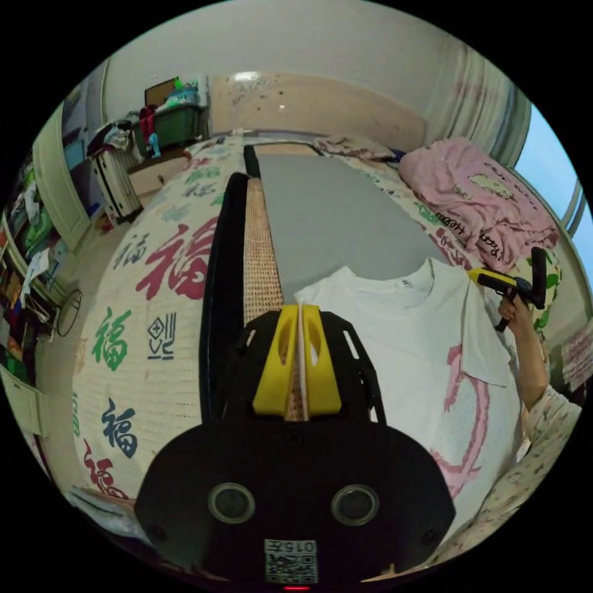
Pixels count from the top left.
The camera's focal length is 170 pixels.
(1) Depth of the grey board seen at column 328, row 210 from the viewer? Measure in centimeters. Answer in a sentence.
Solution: It's 38.6 centimeters away.
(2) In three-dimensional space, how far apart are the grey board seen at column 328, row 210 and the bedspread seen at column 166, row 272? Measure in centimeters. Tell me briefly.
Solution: ~37.6 centimeters
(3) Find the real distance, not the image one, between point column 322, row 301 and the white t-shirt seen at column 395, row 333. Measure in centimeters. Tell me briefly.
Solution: ~12.0 centimeters
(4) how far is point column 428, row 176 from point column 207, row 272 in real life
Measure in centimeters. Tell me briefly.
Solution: Just about 99.4 centimeters.
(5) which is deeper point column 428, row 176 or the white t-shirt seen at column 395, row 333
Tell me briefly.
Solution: Farther: point column 428, row 176
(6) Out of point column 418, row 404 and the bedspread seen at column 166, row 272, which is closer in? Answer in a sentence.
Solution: Point column 418, row 404 is in front.
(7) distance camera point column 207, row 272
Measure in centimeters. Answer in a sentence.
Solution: It's roughly 23.6 centimeters from the lens.
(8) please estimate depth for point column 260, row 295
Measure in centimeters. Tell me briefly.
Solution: Close to 24.2 centimeters.
